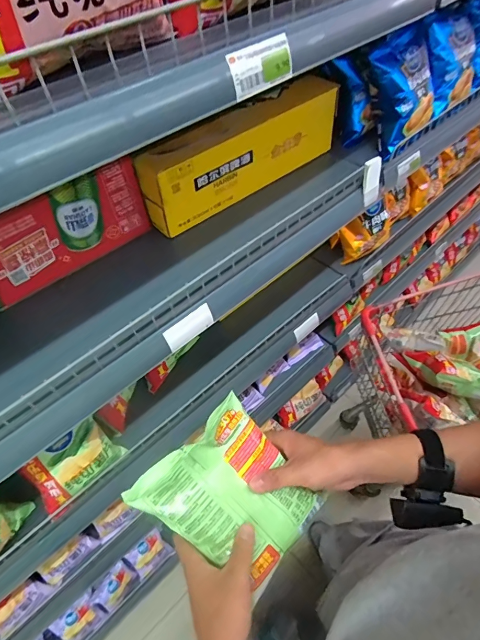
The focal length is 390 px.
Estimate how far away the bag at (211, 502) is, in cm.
43.0
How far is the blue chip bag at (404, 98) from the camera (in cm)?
72.1
